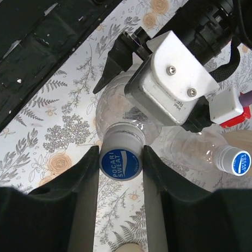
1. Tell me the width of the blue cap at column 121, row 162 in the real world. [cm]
It measures about 2.6 cm.
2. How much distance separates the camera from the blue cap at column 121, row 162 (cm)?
Roughly 13.6 cm.
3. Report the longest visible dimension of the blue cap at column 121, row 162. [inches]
1.5 in end to end.
